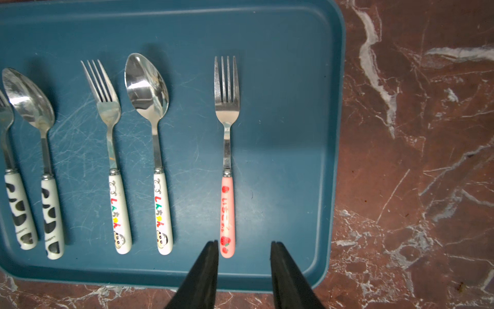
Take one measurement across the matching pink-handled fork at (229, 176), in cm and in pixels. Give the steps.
Actual size ≈ 16.4 cm
Edge pixels: (226, 79), (232, 255)
Size in the image = √((232 - 226)² + (255 - 79)²) = 176 px
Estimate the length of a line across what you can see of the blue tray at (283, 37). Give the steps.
Actual size ≈ 29.0 cm
Edge pixels: (51, 145), (337, 145)
Size in the image = 337 - 51 = 286 px
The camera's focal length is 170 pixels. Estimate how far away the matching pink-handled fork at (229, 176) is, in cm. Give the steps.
Distance from the camera = focal length × actual size / size in the image = 170 × 16.4 / 176 = 15.8 cm
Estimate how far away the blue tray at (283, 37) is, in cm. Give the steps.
Distance from the camera = focal length × actual size / size in the image = 170 × 29.0 / 286 = 17.2 cm
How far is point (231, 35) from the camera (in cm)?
15.9
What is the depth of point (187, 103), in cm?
16.9
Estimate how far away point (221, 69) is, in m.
0.163
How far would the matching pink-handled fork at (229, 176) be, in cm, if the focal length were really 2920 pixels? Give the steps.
Distance from the camera = focal length × actual size / size in the image = 2920 × 16.4 / 176 = 272.1 cm
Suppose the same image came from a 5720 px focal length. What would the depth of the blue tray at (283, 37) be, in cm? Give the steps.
Distance from the camera = focal length × actual size / size in the image = 5720 × 29.0 / 286 = 580.0 cm
